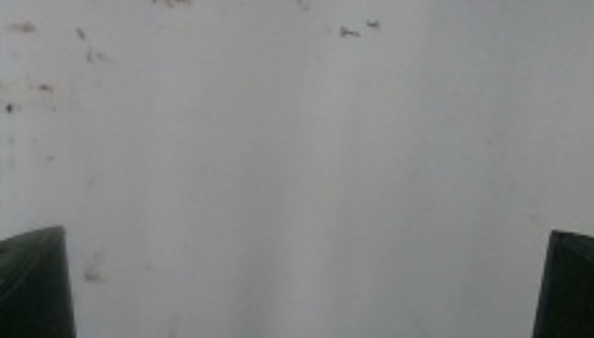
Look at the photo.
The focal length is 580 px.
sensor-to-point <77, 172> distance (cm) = 22.9
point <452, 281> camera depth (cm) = 24.4
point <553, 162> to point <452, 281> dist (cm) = 6.2
